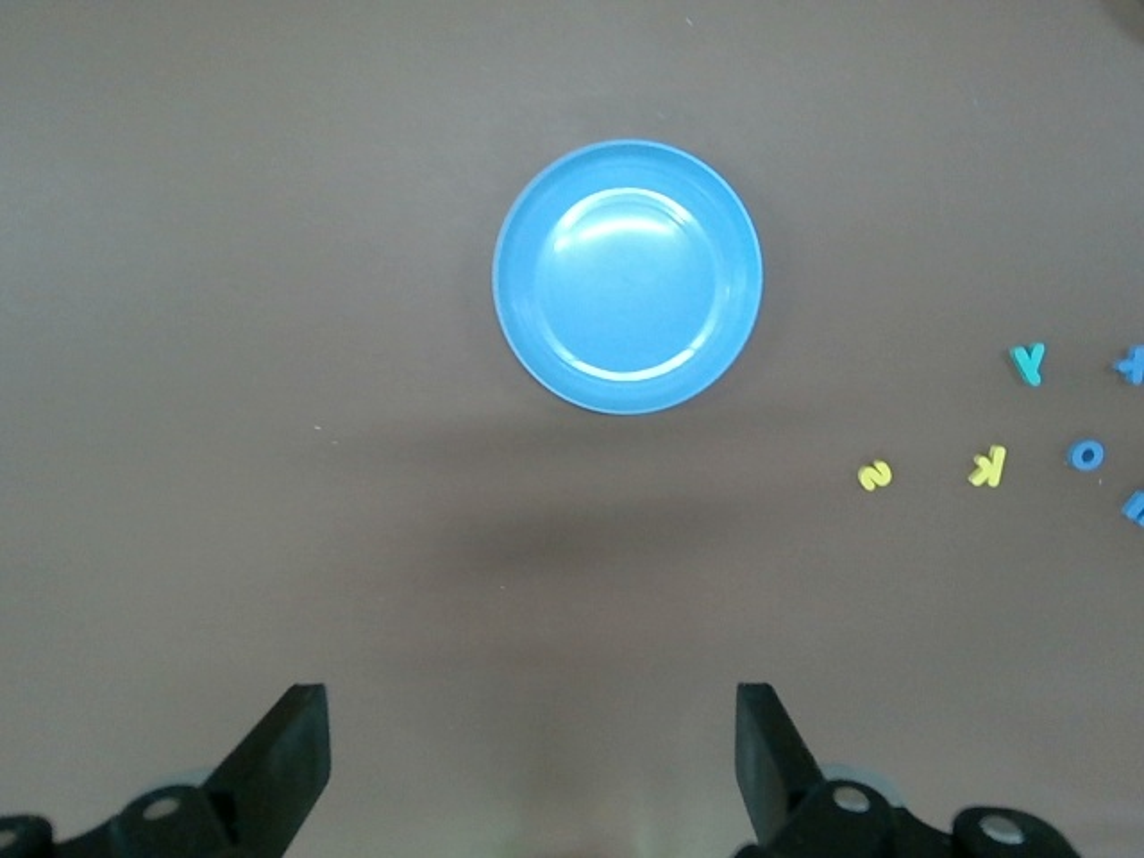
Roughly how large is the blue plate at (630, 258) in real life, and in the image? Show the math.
Real size: about 19.7 cm
Edges: (628, 142), (628, 413)
Size in pixels = 413 - 142 = 271 px
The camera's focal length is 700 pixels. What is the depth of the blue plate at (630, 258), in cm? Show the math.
Distance = focal length * real size / size in pixels = 700 * 19.7 / 271 = 50.9 cm
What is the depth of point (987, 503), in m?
0.57
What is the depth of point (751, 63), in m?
0.49
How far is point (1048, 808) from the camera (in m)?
0.63
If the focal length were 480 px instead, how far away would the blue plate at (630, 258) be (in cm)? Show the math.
Distance = focal length * real size / size in pixels = 480 * 19.7 / 271 = 34.9 cm
